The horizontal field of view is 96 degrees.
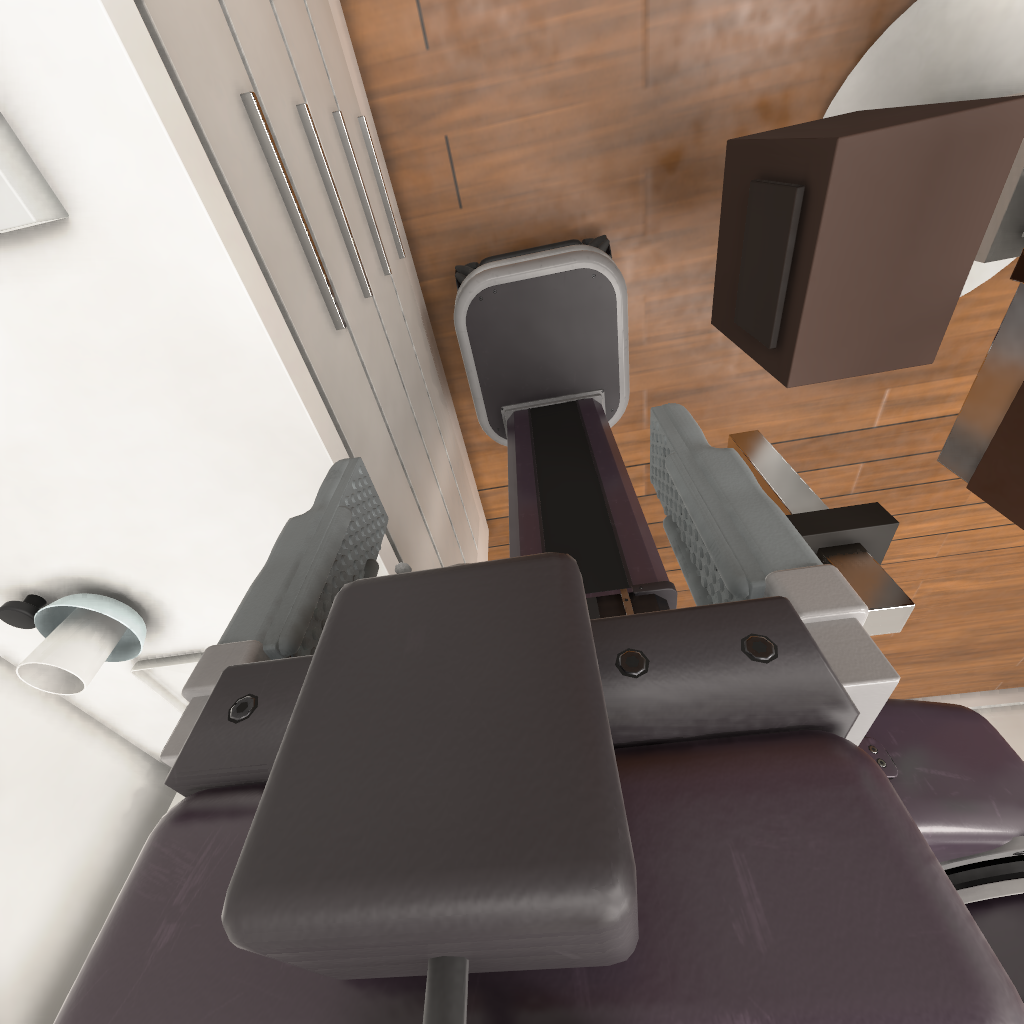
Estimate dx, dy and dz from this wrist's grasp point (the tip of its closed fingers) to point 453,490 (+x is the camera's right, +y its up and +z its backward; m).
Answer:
(-0.150, 0.040, -1.032)

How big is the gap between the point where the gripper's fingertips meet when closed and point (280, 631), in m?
0.087

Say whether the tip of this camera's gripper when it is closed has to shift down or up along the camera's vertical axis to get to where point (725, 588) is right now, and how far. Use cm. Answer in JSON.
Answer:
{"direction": "down", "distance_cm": 3.2}

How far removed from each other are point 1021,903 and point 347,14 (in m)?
1.506

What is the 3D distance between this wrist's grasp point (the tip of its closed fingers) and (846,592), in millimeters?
102

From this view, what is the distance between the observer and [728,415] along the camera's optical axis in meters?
1.489

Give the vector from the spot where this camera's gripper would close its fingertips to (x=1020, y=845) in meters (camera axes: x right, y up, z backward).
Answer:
(0.252, -0.180, -0.069)

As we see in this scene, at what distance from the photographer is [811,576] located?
82 millimetres

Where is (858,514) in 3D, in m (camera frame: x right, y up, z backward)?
(0.611, -0.004, -0.811)

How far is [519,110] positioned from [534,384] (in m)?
0.584

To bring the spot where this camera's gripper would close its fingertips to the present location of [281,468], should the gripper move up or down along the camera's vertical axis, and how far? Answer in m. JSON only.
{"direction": "up", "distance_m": 0.035}

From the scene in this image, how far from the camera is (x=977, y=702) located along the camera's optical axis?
2558 mm

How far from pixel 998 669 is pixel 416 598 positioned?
11.978 feet

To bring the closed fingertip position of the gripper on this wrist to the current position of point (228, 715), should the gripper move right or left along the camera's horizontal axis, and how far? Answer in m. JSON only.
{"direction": "left", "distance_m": 0.043}

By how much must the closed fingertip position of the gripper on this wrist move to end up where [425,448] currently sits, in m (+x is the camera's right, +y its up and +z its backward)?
(-0.185, 0.121, -0.830)

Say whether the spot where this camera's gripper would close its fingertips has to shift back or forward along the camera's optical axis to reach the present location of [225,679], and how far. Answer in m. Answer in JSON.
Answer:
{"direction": "back", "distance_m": 0.080}

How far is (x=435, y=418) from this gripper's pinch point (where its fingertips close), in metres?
1.008

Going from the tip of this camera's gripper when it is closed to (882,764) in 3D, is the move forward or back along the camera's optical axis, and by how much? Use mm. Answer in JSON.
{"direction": "forward", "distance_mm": 87}

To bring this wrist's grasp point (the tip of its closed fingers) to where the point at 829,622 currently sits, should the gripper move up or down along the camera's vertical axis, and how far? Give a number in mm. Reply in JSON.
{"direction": "down", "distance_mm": 34}

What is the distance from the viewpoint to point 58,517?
567 mm
